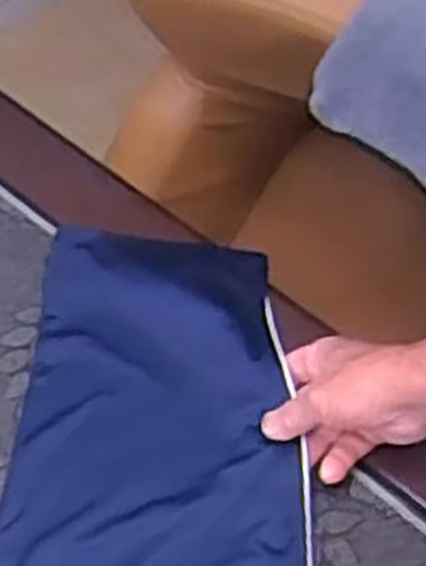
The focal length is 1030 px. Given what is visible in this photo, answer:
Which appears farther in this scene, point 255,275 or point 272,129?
point 272,129

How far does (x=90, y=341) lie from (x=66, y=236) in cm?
9.6

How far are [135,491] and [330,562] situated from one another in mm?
148

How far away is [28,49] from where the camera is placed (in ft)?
7.262

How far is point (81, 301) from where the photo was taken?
83.1 cm

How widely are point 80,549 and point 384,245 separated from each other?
0.528 metres

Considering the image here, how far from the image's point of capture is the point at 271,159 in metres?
1.156

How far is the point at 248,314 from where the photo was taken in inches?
31.45

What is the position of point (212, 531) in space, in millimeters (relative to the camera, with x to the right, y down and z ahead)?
(-1, 173, 705)

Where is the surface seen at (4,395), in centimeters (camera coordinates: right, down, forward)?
(-16.0, 8.8, 80.0)

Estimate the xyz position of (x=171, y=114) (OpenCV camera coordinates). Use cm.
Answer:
(-4.0, -16.7, 103.4)

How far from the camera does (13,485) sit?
2.422 feet

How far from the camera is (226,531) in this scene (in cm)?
70.3

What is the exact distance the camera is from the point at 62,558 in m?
0.702

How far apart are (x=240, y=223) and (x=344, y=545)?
56.1cm

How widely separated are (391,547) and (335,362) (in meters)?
0.135

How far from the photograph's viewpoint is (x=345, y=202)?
43.75 inches

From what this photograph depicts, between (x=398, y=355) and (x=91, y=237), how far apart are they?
1.005 feet

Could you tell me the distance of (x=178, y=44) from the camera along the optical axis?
0.930 metres
